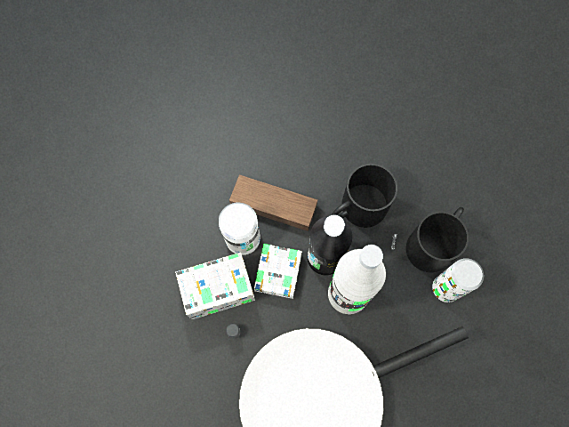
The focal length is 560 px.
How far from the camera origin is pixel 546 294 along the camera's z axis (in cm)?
103.5

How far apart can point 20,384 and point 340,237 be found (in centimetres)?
62.5

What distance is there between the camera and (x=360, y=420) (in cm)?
96.7

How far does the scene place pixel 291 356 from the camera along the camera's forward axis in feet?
3.281

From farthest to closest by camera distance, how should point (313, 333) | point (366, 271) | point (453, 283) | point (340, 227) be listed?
point (313, 333) > point (453, 283) > point (340, 227) > point (366, 271)

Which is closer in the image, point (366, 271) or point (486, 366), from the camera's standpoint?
point (366, 271)

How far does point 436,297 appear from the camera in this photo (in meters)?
1.030

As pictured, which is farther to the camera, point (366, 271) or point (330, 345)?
point (330, 345)

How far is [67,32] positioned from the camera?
1214 mm

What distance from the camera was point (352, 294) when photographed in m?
0.846

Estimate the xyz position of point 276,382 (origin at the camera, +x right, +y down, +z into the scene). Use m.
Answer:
(-0.013, 0.298, 0.986)

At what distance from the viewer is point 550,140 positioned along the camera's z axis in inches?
44.46

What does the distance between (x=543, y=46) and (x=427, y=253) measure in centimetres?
57.6

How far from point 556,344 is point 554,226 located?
0.732 feet

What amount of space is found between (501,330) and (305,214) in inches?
16.26

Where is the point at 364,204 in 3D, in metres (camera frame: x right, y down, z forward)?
(0.156, -0.018, 1.086)

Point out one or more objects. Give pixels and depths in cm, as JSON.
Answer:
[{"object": "can", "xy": [239, 228], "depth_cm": 95.0}, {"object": "bottle", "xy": [328, 244], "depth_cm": 88.6}]

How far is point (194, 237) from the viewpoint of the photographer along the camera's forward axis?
3.517ft
